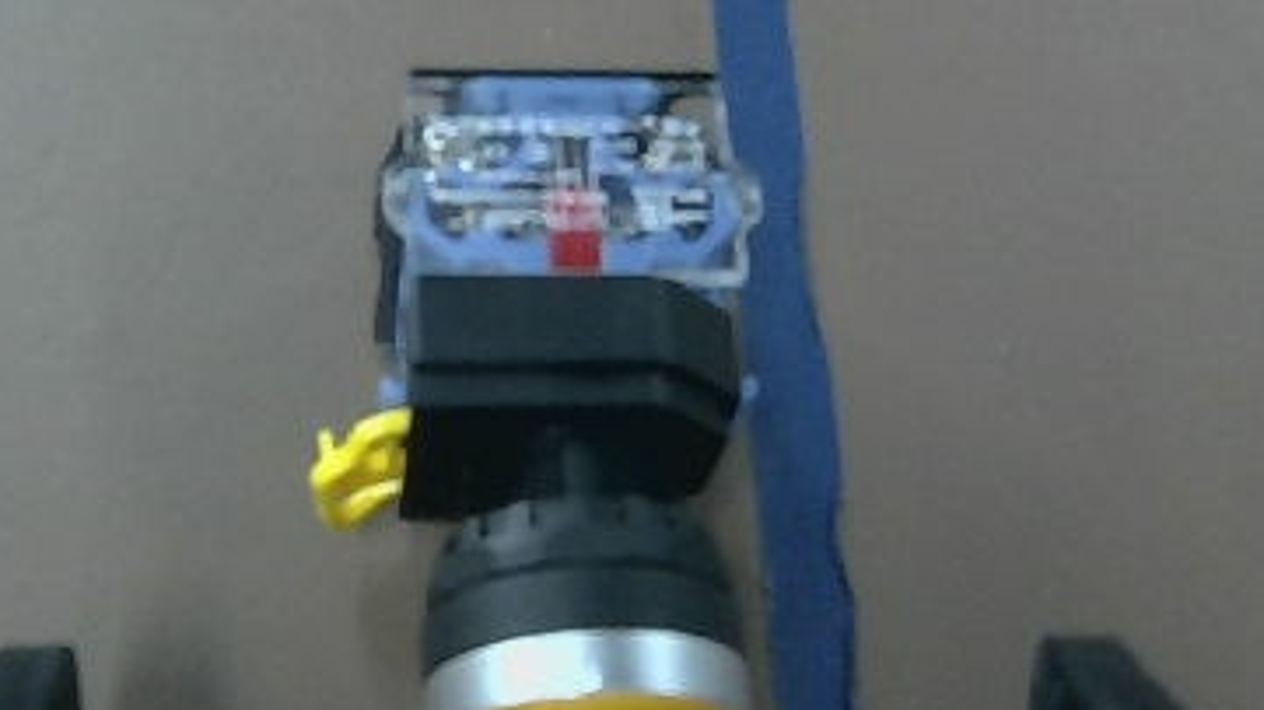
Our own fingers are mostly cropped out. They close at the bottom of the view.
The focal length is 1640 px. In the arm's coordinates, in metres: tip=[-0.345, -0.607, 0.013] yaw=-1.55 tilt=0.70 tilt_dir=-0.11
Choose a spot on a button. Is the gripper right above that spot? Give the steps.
Button: pixel (561, 480)
Going straight down, the gripper lands at: (552, 699)
Error right in the picture ≈ -0.002 m
Error up in the picture ≈ 0.014 m
Picture right, in the arm's axes = (cos(yaw), sin(yaw)) = (cos(-1.55), sin(-1.55)) = (0.021, -1.000)
Picture up, in the arm's axes = (-sin(yaw), cos(yaw)) = (1.000, 0.021)
Move = error right × picture right + error up × picture up = -0.002 × (0.021, -1.000) + 0.014 × (1.000, 0.021) = (0.014, 0.002) m
Target = tip + move = (-0.345, -0.607) + (0.014, 0.002) = (-0.331, -0.605) m
Length of the move = √(0.014² + 0.002²) = 0.014 m
Lined up (within 0.02 m)? 0.014 < 0.02, so yes
